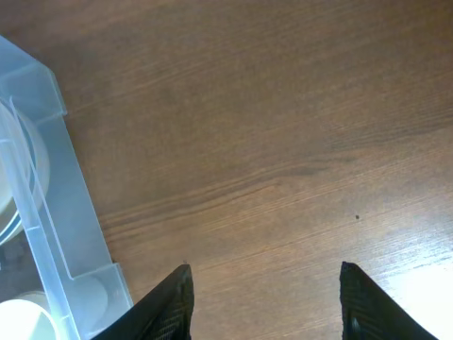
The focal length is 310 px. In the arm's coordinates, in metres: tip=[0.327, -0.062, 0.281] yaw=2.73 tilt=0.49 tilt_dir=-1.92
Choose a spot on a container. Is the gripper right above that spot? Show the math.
Container: at (51, 259)
Spot straight below the gripper: (267, 210)
Error right in the picture ≈ -0.187 m
Error up in the picture ≈ -0.035 m
Picture right, in the arm's axes = (cos(yaw), sin(yaw)) = (cos(2.73), sin(2.73)) = (-0.916, 0.400)
Picture up, in the arm's axes = (-sin(yaw), cos(yaw)) = (-0.400, -0.916)
Move = error right × picture right + error up × picture up = -0.187 × (-0.916, 0.400) + (-0.035) × (-0.400, -0.916) = (0.185, -0.043) m
Goal = tip + move = (0.327, -0.062) + (0.185, -0.043) = (0.512, -0.105) m
Length of the move = √(0.185² + (-0.043)²) = 0.190 m
Lined up (within 0.02 m)? 0.190 ≥ 0.02, so no
